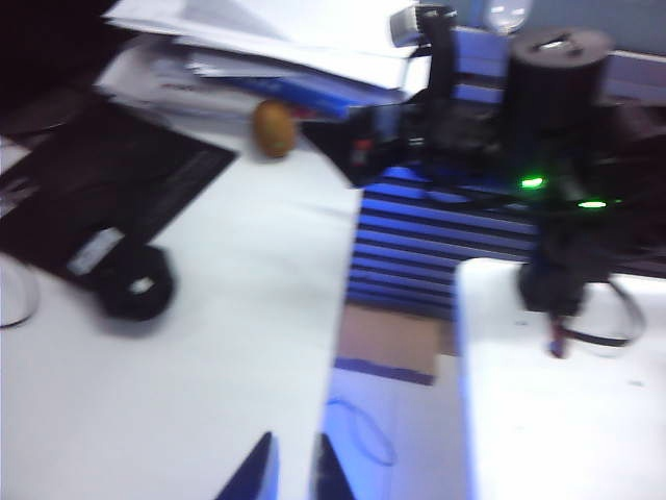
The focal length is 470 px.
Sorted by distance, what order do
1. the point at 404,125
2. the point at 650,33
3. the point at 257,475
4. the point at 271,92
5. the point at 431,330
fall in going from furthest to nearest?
the point at 431,330
the point at 650,33
the point at 271,92
the point at 404,125
the point at 257,475

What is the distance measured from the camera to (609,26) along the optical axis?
2.477ft

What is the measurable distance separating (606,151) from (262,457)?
11.95 inches

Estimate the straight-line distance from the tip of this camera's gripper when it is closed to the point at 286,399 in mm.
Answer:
302

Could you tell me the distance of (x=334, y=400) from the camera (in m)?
1.22

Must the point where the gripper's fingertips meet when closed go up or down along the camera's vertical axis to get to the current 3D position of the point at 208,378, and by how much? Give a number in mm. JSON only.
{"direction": "down", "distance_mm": 67}

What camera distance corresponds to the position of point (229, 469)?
34.3 centimetres

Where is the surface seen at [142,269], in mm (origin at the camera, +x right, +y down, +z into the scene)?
(-171, 15, 405)

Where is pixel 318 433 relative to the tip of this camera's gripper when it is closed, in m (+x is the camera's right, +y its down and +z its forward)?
(-0.009, 0.104, 0.273)

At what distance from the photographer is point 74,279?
0.44 metres

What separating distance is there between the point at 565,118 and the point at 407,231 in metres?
0.85

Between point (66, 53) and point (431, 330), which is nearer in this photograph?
point (66, 53)

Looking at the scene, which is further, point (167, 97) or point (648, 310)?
point (167, 97)

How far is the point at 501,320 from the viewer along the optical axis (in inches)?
17.88

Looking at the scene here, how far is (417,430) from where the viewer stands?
1183 mm

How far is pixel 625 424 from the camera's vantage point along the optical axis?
0.39 metres

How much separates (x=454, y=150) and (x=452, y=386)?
104.8 centimetres

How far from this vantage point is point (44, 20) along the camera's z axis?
0.59 metres

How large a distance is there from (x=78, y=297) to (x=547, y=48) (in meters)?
0.42

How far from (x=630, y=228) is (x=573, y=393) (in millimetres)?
157

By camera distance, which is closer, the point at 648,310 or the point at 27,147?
the point at 648,310

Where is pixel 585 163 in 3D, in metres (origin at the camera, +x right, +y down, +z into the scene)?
(0.162, -0.059, 0.315)

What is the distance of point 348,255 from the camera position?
1.640 feet

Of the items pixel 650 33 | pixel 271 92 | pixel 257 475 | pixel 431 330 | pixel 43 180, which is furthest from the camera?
pixel 431 330

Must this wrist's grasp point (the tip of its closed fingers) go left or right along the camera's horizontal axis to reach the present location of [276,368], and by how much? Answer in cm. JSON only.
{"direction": "left", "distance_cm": 4.6}

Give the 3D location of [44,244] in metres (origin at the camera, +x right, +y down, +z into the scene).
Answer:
(-0.294, -0.007, 0.469)

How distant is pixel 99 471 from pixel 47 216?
0.28 metres
